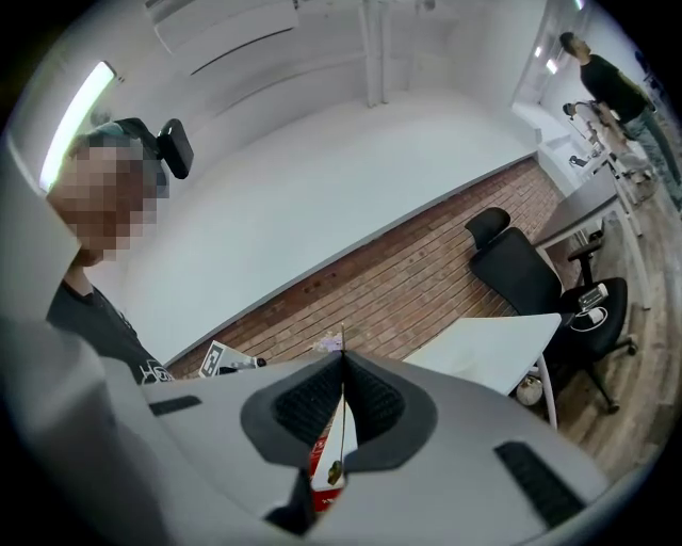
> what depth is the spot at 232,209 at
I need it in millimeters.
1092 millimeters
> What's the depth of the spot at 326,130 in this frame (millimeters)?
1227 millimeters
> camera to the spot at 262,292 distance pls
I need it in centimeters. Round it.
87 centimeters
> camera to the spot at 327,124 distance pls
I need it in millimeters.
1264 millimeters
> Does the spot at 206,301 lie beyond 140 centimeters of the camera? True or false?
false
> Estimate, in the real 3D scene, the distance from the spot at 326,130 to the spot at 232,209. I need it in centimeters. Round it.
111 centimeters
